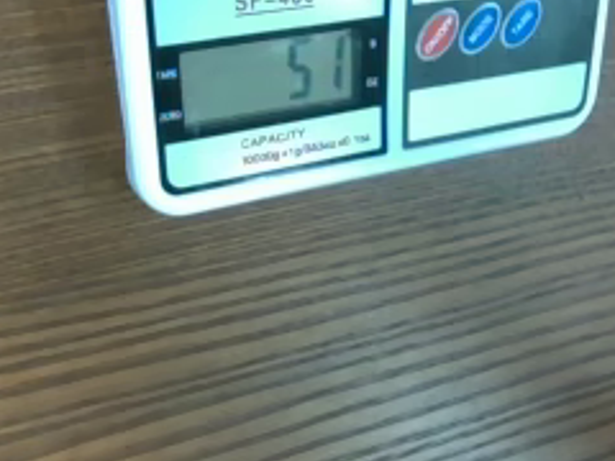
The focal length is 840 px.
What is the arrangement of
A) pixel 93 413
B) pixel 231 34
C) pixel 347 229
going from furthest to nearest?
pixel 347 229
pixel 93 413
pixel 231 34

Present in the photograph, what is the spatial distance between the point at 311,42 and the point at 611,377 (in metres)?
0.189

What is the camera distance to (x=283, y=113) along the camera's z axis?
0.726 feet

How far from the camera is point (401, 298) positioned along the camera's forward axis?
27.4cm

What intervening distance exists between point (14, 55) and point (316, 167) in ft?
0.280

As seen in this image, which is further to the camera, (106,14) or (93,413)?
(93,413)

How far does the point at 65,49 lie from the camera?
20.7 centimetres

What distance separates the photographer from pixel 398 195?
265 millimetres

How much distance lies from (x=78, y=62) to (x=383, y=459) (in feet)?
0.546

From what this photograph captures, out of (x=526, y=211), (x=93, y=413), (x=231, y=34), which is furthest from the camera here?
(x=526, y=211)

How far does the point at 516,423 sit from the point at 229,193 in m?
0.154

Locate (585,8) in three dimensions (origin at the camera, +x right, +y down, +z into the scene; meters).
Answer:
(0.081, -0.065, 0.258)

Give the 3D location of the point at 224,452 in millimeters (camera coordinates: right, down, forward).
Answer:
(-26, 69, 257)

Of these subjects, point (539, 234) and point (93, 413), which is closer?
point (93, 413)

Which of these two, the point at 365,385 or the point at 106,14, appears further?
the point at 365,385

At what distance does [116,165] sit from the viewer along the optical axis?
221 millimetres

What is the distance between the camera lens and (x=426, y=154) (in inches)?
9.78

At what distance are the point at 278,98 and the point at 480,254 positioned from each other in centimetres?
10.2

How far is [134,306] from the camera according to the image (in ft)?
0.761

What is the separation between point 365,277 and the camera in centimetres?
26.6

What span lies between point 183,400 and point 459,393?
10.2 cm

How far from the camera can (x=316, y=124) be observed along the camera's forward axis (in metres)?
0.227

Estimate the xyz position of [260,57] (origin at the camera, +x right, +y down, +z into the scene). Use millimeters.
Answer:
(-13, -44, 212)
